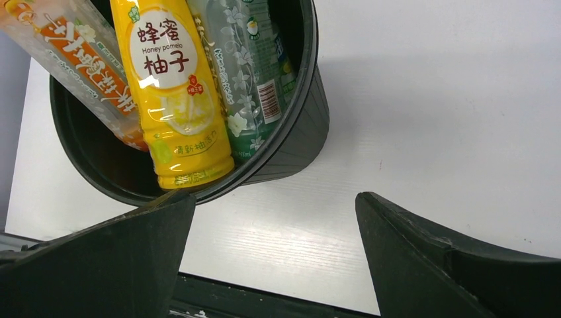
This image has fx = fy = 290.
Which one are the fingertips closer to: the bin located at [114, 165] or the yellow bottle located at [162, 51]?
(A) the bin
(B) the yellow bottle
B
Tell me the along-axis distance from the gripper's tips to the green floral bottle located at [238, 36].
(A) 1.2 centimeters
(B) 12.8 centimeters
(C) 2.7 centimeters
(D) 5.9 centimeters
B
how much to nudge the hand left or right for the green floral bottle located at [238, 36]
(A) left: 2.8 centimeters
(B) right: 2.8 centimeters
A
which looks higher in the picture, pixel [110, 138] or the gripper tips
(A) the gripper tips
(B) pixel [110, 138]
B
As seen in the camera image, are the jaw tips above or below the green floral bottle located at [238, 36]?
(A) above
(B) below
B
